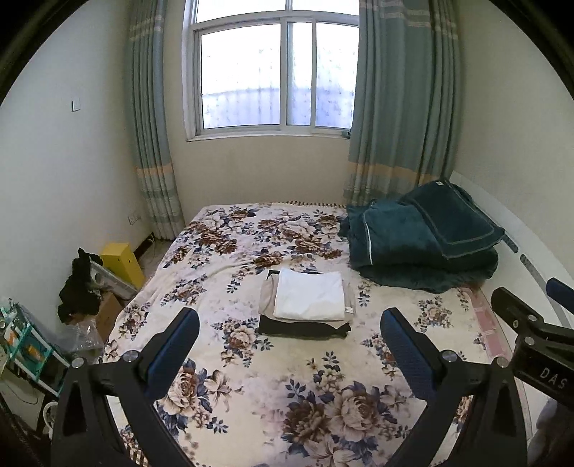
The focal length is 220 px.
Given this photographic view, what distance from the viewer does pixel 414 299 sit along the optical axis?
0.831 meters

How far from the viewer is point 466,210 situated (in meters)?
0.802

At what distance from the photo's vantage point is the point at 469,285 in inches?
34.04

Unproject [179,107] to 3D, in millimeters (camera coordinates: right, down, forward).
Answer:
(-866, -1080, 1342)

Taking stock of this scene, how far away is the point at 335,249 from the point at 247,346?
2.142ft

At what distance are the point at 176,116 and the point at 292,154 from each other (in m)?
1.009

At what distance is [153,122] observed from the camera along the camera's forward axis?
4.303 feet

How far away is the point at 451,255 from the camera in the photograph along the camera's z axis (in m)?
0.730

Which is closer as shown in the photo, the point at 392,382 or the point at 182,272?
the point at 392,382

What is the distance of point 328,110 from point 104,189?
1860 millimetres

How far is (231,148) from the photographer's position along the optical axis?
1522 mm

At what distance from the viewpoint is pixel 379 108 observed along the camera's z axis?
1.137m

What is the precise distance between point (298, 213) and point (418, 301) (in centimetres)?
88.7

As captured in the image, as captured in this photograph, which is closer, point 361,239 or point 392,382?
point 392,382

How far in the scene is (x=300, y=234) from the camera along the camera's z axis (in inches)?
47.63

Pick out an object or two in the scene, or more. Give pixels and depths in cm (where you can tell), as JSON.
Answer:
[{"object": "floral bedspread", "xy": [258, 395], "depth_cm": 54.4}, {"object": "folded dark green blanket", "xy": [423, 244], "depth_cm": 80.1}, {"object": "yellow box", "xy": [121, 260], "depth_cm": 124.8}, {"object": "whole window", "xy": [276, 68]}, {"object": "folded white garment", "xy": [310, 294], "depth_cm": 66.7}]

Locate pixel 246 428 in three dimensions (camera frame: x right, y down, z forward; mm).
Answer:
(-118, 522, 453)

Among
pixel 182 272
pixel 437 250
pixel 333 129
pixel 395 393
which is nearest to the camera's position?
pixel 395 393
